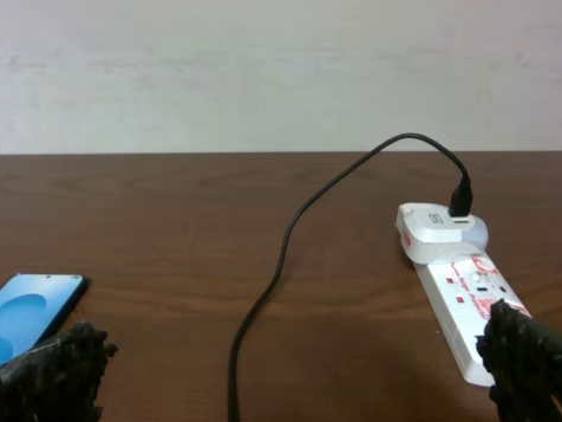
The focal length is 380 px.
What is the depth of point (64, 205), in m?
0.48
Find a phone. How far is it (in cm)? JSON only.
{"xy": [23, 313], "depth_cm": 31.4}
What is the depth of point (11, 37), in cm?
53.3
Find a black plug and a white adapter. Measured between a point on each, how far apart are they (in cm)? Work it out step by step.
Black plug: at (462, 200), depth ≈ 33.0 cm
White adapter: at (443, 240), depth ≈ 32.1 cm
Offset across the image ≈ 3.9 cm
Depth offset = 33.0 − 32.1 = 0.9 cm
Distance = √(offset across the image² + depth offset²) = √(3.9² + 0.9²) = 4.0 cm
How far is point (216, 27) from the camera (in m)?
0.52
